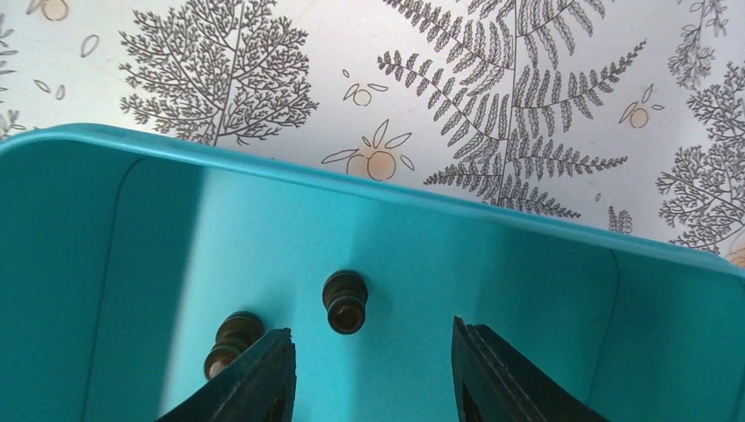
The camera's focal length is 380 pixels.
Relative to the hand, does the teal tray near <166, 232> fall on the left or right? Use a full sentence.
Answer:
From the hand's current position, the teal tray near <166, 232> is to the left.
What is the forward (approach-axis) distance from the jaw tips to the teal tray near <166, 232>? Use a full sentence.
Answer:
Projected onto the approach axis, the distance from the fingertips to the teal tray near <166, 232> comes to 3.8cm.
